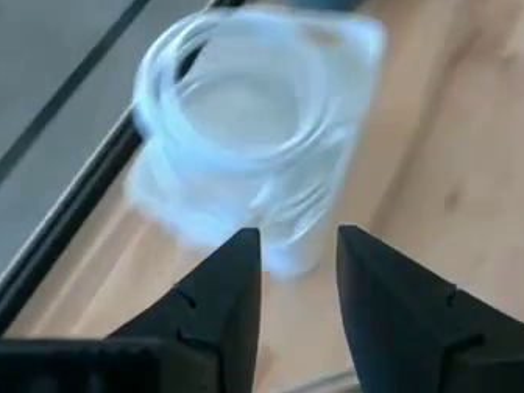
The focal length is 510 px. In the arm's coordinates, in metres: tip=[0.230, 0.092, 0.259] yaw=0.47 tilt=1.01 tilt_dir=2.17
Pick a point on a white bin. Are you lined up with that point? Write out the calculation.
White bin: pixel (245, 128)
Where the gripper would land if it went straight down: below the image
Gap right in the image ≈ -0.056 m
Gap up in the image ≈ 0.208 m
Image right, in the arm's axes = (cos(yaw), sin(yaw)) = (cos(0.47), sin(0.47)) = (0.892, 0.453)
Image up, in the arm's axes = (-sin(yaw), cos(yaw)) = (-0.453, 0.892)
Move = gap right × image right + gap up × image up = -0.056 × (0.892, 0.453) + 0.208 × (-0.453, 0.892) = (-0.144, 0.160) m
Goal = tip + move = (0.230, 0.092) + (-0.144, 0.160) = (0.086, 0.252) m
Length of the move = √((-0.144)² + 0.160²) = 0.215 m
Lined up (within 0.02 m)? 0.215 ≥ 0.02, so no
